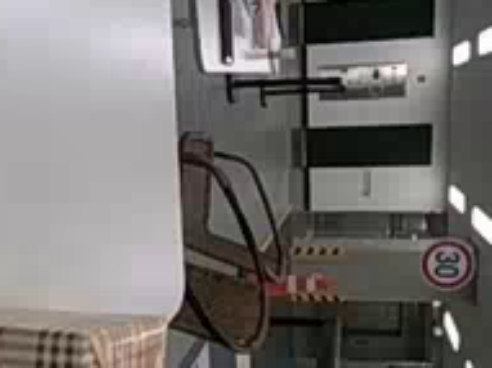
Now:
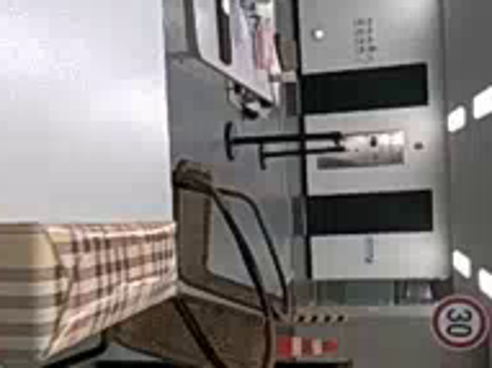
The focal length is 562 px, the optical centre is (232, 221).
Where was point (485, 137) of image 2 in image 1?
[488, 76]
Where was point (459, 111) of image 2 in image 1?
[465, 46]
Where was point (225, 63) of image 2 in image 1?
[226, 63]
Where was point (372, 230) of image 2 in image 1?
[371, 163]
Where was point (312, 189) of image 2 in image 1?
[313, 122]
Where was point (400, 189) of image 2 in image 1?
[401, 122]
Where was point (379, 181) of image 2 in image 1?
[380, 114]
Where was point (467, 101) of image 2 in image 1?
[473, 36]
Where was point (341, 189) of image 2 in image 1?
[341, 121]
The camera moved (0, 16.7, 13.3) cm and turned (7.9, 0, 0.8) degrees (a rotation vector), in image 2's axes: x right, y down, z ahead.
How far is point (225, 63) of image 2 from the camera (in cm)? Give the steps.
Match in image 1: (226, 63)
Lens distortion: small
Corrected for the turn = (226, 63) rotated by (-7.9, 0, -0.8) degrees = (225, 144)
Shift in y = 144 - 63 = 81 px
Pixels from centre = 144 - 221 = -77 px
Depth = (focal length · move down - pixels from centre · move ahead) / shift = (562 · 16.7 - (-77) · 13.3) / 81 = (9385.4 - (-1024.1)) / 81 = 10409.5 / 81 = 128.5 cm
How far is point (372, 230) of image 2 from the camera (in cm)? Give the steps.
Match in image 1: (371, 163)
Lens distortion: small
Corrected for the turn = (371, 163) rotated by (-7.9, 0, -0.8) degrees = (370, 239)
Shift in y = 239 - 230 = 9 px, too small to triangulate
Depth by eye ≈ 978.9 cm
